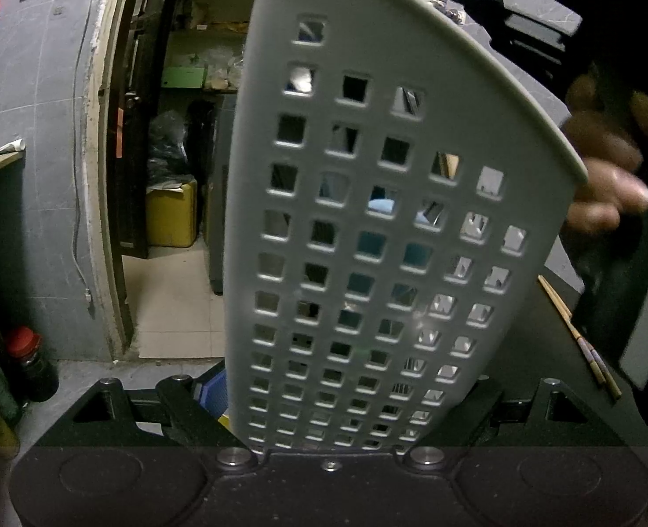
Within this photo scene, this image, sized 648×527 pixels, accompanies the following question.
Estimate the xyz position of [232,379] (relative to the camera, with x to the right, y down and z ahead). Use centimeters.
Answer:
(-2.7, 3.3, 8.9)

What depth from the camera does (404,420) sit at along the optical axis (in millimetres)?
86

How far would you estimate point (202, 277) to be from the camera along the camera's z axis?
155.5cm

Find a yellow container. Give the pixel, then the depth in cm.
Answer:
[172,218], 162.1 cm

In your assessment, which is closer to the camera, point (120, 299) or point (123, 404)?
point (123, 404)

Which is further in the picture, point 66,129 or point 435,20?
point 66,129

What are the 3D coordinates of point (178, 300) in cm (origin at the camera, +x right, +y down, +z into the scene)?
(-65.4, 16.0, 136.9)

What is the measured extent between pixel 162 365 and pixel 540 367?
1.179 meters

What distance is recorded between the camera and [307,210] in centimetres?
6.4

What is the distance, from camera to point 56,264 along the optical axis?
76.5cm

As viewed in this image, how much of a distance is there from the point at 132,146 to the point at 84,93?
32.48 inches

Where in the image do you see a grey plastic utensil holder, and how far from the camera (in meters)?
(363, 225), 0.063 meters

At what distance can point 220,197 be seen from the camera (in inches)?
49.68

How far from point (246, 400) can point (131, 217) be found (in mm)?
1702

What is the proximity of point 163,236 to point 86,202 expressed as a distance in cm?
96.0

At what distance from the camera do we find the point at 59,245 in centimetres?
74.4

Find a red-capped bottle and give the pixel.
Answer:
(31,361)

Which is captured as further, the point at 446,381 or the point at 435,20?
the point at 446,381

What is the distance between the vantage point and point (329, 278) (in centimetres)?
6.9

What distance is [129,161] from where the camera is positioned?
1.361m
